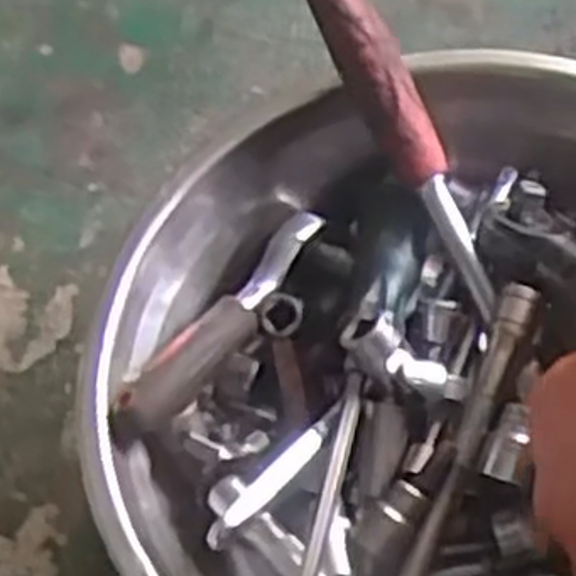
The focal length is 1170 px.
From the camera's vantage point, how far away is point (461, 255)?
1.459 feet

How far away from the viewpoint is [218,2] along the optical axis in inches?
23.25

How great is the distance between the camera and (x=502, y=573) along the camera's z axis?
424 millimetres

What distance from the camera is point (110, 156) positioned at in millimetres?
554

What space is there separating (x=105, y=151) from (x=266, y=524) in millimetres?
225

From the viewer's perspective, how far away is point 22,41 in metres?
0.591

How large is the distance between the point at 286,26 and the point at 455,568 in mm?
278

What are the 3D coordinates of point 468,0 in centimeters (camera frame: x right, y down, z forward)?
(8.9, -13.9, 58.4)

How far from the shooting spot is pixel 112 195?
535 mm

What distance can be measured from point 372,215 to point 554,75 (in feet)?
0.295

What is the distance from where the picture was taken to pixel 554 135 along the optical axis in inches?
18.77

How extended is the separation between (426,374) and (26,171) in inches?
9.02

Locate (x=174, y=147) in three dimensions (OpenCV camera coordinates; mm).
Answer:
(-50, -63, 551)

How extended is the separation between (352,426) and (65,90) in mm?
252

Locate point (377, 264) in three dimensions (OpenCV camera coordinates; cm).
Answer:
(3.7, -0.9, 47.8)

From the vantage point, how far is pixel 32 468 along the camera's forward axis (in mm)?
475

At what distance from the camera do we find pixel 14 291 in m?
0.516

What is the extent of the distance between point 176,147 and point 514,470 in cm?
23.6
